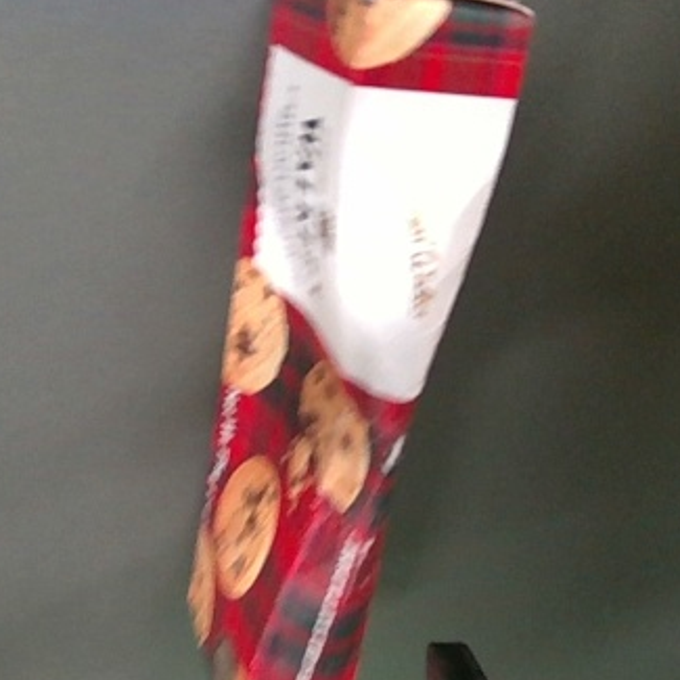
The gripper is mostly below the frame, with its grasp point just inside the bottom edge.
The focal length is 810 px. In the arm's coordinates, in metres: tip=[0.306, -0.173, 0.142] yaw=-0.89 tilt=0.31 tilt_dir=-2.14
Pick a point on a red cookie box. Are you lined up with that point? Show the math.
Red cookie box: at (331, 360)
Where the gripper would land: (166, 363)
Error right in the picture ≈ 0.045 m
Error up in the picture ≈ 0.027 m
Picture right, in the arm's axes = (cos(yaw), sin(yaw)) = (cos(-0.89), sin(-0.89)) = (0.629, -0.777)
Picture up, in the arm's axes = (-sin(yaw), cos(yaw)) = (0.777, 0.629)
Move = error right · picture right + error up · picture up = 0.045 · (0.629, -0.777) + 0.027 · (0.777, 0.629) = (0.049, -0.018) m
Goal = tip + move = (0.306, -0.173) + (0.049, -0.018) = (0.355, -0.191) m
Length of the move = √(0.049² + (-0.018)²) = 0.052 m
Lined up (within 0.02 m)? 0.052 ≥ 0.02, so no
